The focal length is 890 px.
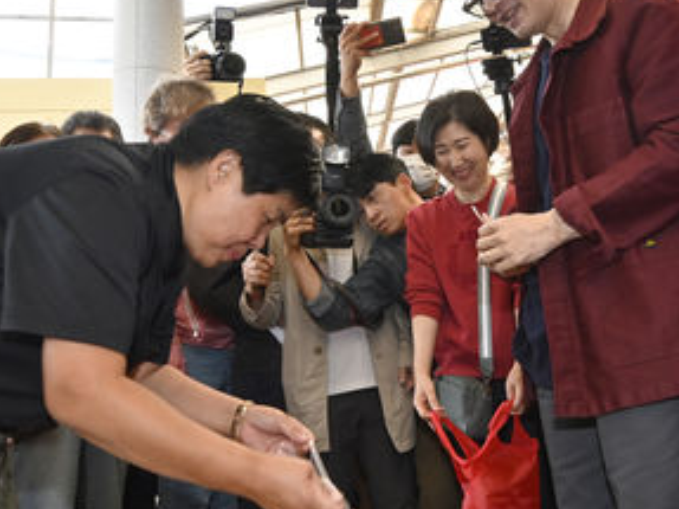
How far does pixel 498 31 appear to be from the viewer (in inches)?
93.3

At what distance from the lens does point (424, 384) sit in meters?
2.27

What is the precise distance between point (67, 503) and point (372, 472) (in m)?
0.77

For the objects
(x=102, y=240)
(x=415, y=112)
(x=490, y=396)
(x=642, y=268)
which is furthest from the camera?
(x=415, y=112)

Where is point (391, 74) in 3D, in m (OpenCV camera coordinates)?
(0.50, -1.64, 8.14)

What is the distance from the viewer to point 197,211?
4.26 ft

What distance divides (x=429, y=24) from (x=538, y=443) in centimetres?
611

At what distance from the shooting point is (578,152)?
1.47 m

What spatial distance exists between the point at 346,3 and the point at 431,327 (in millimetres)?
1125

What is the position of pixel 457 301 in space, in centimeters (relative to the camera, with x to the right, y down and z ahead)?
(31, 12, 227)

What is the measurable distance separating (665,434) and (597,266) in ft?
0.91

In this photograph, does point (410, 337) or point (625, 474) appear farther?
point (410, 337)

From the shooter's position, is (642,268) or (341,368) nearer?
(642,268)

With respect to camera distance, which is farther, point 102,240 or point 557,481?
point 557,481

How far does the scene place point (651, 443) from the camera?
4.19ft

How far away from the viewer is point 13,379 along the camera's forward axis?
1221 millimetres

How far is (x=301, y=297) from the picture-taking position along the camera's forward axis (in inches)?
97.4

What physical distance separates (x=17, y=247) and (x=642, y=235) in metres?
0.87

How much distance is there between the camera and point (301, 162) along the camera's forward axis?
1.31m

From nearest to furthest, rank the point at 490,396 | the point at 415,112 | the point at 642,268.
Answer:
the point at 642,268 → the point at 490,396 → the point at 415,112

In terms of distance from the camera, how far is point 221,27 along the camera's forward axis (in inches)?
126

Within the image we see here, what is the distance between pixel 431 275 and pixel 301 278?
351mm

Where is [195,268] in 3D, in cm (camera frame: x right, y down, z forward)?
(-38, 4, 249)
